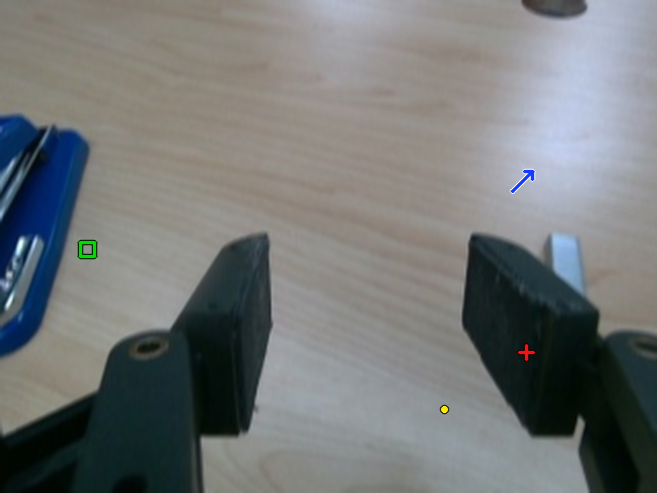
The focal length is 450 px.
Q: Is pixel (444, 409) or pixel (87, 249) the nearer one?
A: pixel (444, 409)
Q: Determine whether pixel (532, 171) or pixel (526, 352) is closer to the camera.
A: pixel (526, 352)
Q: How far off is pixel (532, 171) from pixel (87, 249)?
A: 231 mm
